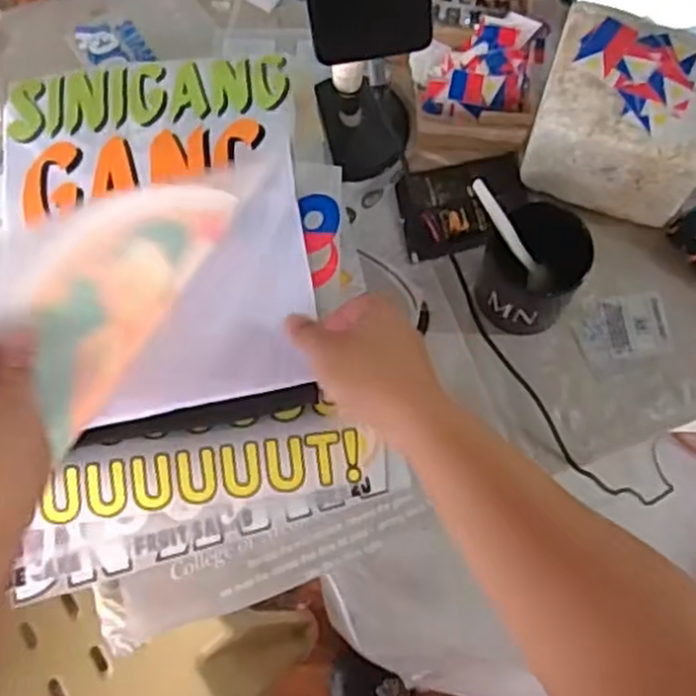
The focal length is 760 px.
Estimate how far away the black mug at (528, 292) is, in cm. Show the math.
Edges: (535, 200), (535, 334)
True size: about 11.0 cm
Size in the image = 334 - 200 = 134 px
Distance = focal length * true size / size in the image = 760 * 11.0 / 134 = 62.4 cm
